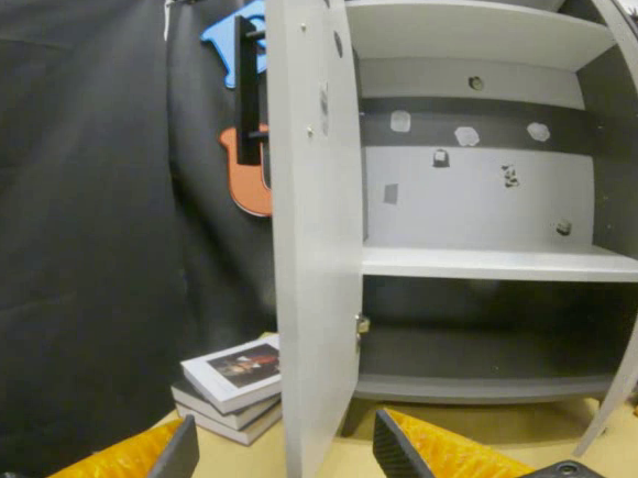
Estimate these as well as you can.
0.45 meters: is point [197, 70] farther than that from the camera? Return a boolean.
True
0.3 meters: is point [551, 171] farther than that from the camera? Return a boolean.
True
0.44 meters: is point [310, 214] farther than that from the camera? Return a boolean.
False
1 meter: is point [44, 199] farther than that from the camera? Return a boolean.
False
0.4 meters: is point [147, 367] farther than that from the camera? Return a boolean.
True
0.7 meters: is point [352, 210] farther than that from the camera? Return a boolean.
False
